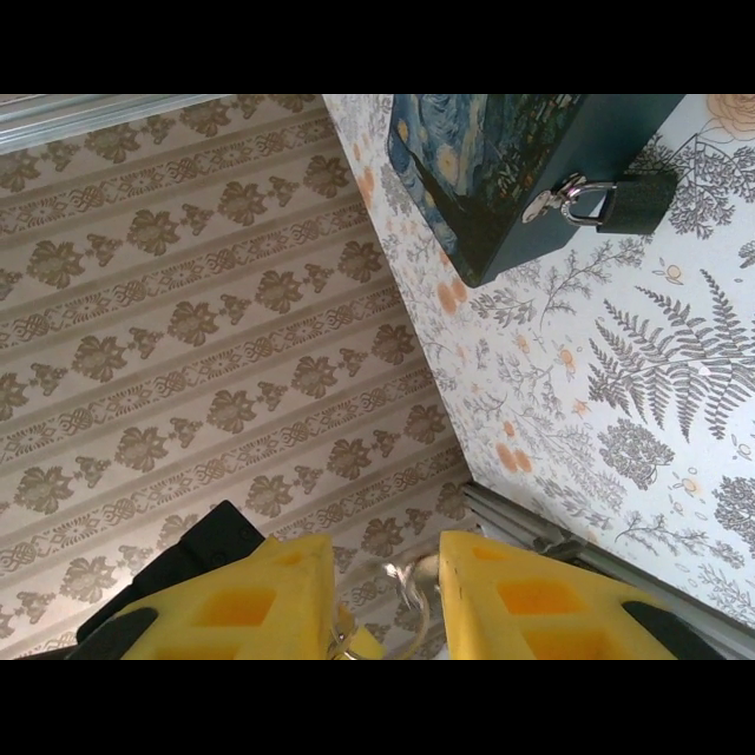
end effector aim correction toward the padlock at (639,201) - 128 millimeters right / 55 millimeters up
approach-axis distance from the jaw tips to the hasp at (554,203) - 183 millimeters
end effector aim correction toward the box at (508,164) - 61 millimeters right / 71 millimeters up
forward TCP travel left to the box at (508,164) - 173 millimeters
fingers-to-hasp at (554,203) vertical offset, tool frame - 53 millimeters up
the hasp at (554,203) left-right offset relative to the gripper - 90 millimeters right
